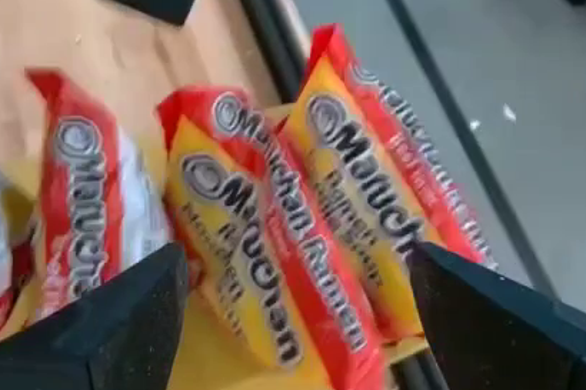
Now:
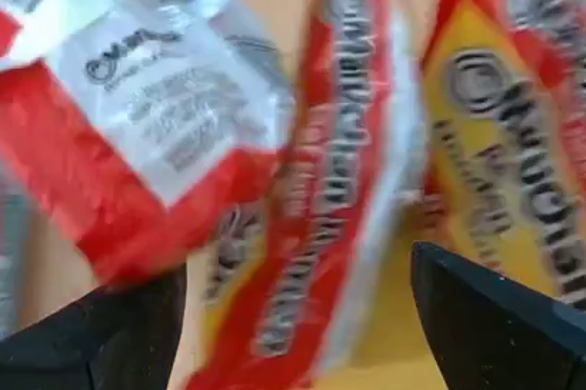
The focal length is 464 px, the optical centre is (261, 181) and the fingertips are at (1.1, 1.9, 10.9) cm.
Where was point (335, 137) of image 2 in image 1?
[75, 266]
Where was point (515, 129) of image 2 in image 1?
[239, 211]
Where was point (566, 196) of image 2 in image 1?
[273, 268]
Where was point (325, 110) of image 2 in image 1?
[65, 242]
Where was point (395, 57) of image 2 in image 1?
[125, 181]
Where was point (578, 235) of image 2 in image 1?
[281, 299]
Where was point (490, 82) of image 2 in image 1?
[215, 176]
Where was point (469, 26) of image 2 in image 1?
[190, 137]
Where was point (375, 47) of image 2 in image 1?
[106, 175]
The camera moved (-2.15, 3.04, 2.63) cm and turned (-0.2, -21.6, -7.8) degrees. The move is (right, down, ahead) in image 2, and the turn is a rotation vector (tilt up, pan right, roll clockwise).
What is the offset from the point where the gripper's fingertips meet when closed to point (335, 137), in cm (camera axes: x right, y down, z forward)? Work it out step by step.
Same point in image 1: (75, 266)
Lens distortion: small
Without the rotation = (75, 266) rotated by (0.2, 21.6, 7.8) degrees = (250, 245)
Parallax in y = 245 − 137 = 108 px
Pixels from centre = 245 − 181 = 64 px
Depth = (focal length × move down − pixels from centre × move ahead) / parallax = (464 × 3.04 − 64 × 2.63) / 108 = (1410.56 − 168.32) / 108 = 1242.24 / 108 = 11.5 cm
Right of the camera = (x − centre x) × depth / focal length = (335 − 261) × 11.5 / 464 = 1.8 cm
Down from the camera = (y − centre y) × depth / focal length = (137 − 181) × 11.5 / 464 = -1.1 cm
From the fingertips = (right, down, depth) − fingertips = (1.8, -1.1, 11.5) − (1.1, 1.9, 10.9) = (0.7, -3.0, 0.6) cm
Would closing now pinch that exact spot? no
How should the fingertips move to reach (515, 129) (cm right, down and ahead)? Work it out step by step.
Same point in image 1: (239, 211)
Lens distortion: small
Without the rotation = (239, 211) rotated by (0.2, 21.6, 7.8) degrees = (415, 220)
Parallax in x = 415 − 515 = -100 px
Pixels from centre = 415 − 261 = 154 px
Depth = (focal length × move right − pixels from centre × move ahead) / parallax = (464 × (-2.15) − 154 × 2.63) / (-100) = (-997.6 − 405.02) / (-100) = -1402.62 / (-100) = 14.0 cm
Right of the camera = (x − centre x) × depth / focal length = (515 − 261) × 14.0 / 464 = 7.7 cm
Down from the camera = (y − centre y) × depth / focal length = (129 − 181) × 14.0 / 464 = -1.6 cm
From the fingertips = (right, down, depth) − fingertips = (7.7, -1.6, 14.0) − (1.1, 1.9, 10.9) = (6.6, -3.5, 3.1) cm
Would closing now pinch that exact spot? no
